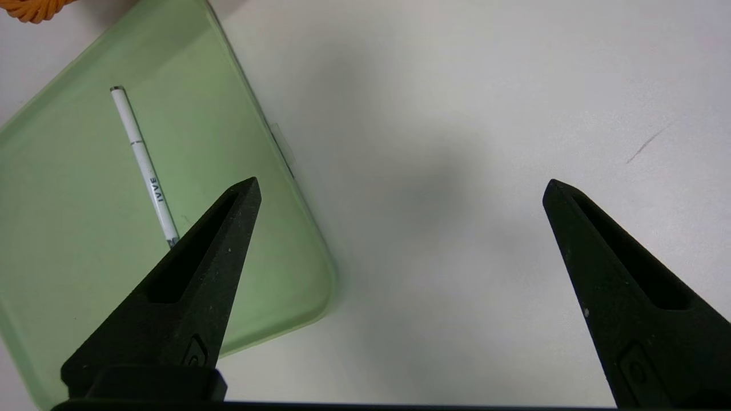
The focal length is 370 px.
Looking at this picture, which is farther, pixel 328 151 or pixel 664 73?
pixel 328 151

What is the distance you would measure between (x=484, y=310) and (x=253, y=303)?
174 millimetres

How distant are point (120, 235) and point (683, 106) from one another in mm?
414

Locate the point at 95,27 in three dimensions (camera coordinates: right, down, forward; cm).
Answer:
(-22.6, -14.9, 30.3)

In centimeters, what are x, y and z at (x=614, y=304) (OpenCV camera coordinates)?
(5.3, 2.1, 7.9)

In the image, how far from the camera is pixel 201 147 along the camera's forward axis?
28.5 centimetres

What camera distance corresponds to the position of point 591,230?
0.09 meters

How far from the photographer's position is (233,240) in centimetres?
9.2

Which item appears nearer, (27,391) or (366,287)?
(366,287)

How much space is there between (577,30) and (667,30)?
0.04 meters

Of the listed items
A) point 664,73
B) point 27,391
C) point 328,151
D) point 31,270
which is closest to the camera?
point 664,73

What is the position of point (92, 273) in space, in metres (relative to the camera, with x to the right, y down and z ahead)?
(-0.256, 0.061, 0.341)

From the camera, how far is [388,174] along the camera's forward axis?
247mm

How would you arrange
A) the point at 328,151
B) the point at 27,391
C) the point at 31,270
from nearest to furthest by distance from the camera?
the point at 328,151 → the point at 31,270 → the point at 27,391

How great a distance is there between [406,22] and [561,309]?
0.20 m

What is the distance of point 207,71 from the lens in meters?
0.28

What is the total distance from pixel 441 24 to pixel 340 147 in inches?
3.91

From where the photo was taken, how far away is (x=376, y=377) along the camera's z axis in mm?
271

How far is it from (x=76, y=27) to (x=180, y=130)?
0.14 metres

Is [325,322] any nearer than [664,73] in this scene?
No

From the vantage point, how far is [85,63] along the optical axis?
303 mm

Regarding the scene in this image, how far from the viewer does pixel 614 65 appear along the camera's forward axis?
200mm

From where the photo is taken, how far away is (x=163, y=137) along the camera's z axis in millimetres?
295
